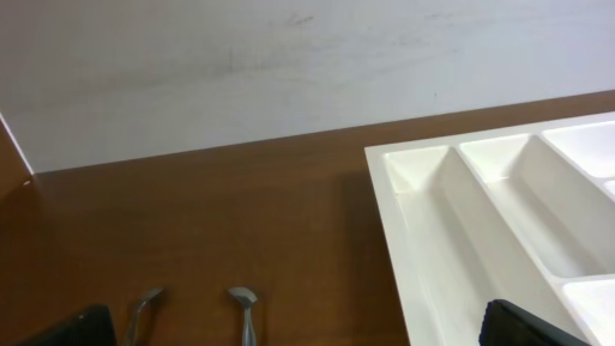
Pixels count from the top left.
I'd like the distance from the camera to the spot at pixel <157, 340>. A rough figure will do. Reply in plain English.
The estimated depth of the spot at pixel <157, 340> from the camera is 12 inches.
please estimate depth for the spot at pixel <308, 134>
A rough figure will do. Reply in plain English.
The spot at pixel <308, 134> has a depth from the camera of 24 inches.
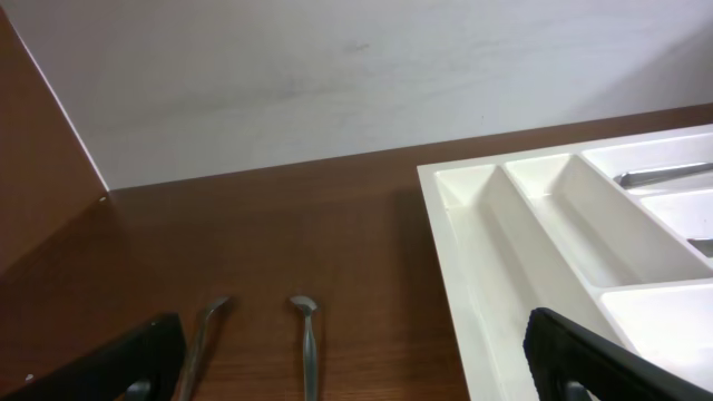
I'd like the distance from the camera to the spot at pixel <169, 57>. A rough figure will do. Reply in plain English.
The estimated depth of the spot at pixel <169, 57> from the camera is 22 inches.
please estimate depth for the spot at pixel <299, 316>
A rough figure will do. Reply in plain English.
The spot at pixel <299, 316> has a depth from the camera of 13 inches.
